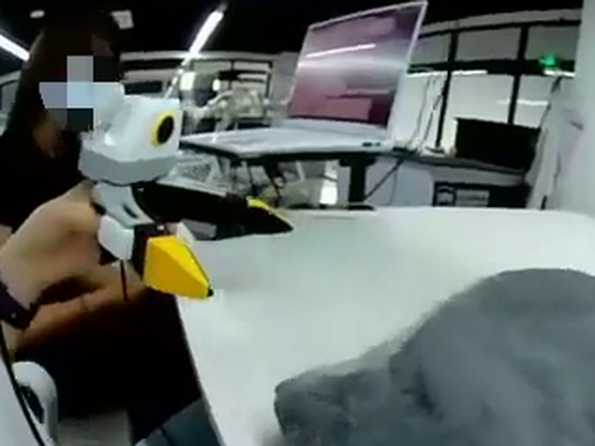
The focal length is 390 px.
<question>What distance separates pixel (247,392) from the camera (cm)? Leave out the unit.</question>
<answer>21.7</answer>
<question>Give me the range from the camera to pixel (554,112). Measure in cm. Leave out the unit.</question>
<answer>224.8</answer>
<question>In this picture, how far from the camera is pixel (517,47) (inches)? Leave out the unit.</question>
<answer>139.7</answer>
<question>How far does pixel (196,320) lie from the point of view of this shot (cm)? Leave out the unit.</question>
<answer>30.7</answer>
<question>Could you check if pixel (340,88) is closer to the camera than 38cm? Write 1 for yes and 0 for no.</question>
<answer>0</answer>
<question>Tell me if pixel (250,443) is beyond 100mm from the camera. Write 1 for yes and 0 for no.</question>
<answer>1</answer>
